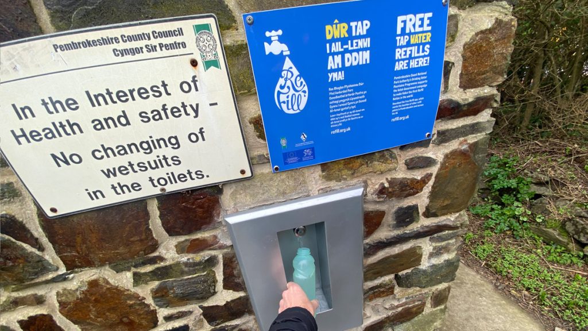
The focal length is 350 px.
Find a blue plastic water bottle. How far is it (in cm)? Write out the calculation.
Location: (304, 271)
Edge pixels: (300, 248), (310, 299)
Span in pixels = √((310 - 300)² + (299 - 248)²) = 52 px
True span ≈ 16.1 cm
Distance from the camera = focal length · true span / span in pixels = 350 · 16.1 / 52 = 108.4 cm
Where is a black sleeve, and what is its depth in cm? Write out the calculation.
Location: (294, 320)
Edge pixels: (271, 323), (316, 320)
Span in pixels = √((316 - 271)² + (323 - 320)²) = 45 px
True span ≈ 11.6 cm
Distance from the camera = focal length · true span / span in pixels = 350 · 11.6 / 45 = 90.2 cm
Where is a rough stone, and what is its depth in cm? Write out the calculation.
Location: (101, 235)
Edge pixels: (49, 240), (150, 231)
Span in pixels = √((150 - 49)² + (240 - 231)²) = 101 px
True span ≈ 25.5 cm
Distance from the camera = focal length · true span / span in pixels = 350 · 25.5 / 101 = 88.4 cm
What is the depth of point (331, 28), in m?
0.808
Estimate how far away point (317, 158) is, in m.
0.944
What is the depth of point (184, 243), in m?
0.949
